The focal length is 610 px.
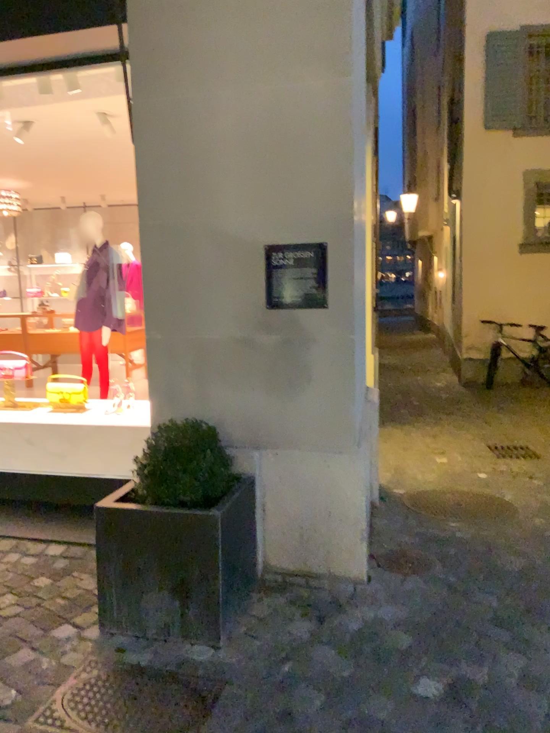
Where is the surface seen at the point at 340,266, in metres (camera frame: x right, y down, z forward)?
(0.28, -0.39, 2.58)

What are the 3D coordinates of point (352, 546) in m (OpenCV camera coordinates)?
(0.35, 0.85, 2.73)

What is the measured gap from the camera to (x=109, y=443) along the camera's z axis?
378 centimetres

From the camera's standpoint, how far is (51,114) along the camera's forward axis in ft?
14.2

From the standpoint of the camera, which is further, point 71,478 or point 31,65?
point 71,478

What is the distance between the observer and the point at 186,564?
7.37 ft

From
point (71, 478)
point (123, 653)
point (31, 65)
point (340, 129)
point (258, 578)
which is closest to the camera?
point (123, 653)

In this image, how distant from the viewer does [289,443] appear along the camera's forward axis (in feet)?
9.03

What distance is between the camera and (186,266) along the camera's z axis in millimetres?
2762

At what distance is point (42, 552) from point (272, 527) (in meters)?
1.17

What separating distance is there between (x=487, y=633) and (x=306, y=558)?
83cm

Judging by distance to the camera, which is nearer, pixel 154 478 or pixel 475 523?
pixel 154 478

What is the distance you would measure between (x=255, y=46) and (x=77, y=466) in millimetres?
2627

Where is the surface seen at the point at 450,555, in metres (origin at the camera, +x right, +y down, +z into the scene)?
(0.86, 0.97, 2.98)

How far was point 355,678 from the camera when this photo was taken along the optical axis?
2035mm

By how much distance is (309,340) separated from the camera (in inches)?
105

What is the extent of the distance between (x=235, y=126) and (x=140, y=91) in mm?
473

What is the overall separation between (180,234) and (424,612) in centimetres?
191

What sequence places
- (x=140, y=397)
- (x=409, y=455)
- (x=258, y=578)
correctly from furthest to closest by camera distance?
(x=409, y=455) → (x=140, y=397) → (x=258, y=578)

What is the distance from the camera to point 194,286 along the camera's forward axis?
9.07 ft

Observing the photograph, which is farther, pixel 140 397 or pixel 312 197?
pixel 140 397

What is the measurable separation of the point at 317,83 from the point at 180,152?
66cm

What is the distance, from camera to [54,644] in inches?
88.0
